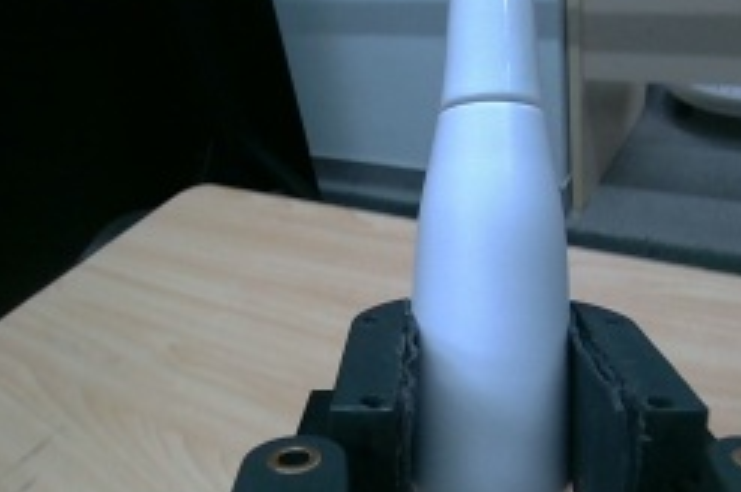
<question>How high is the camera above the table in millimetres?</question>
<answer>~267 mm</answer>
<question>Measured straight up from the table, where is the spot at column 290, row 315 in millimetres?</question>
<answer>~0 mm</answer>
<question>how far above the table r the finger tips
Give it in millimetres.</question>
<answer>~187 mm</answer>
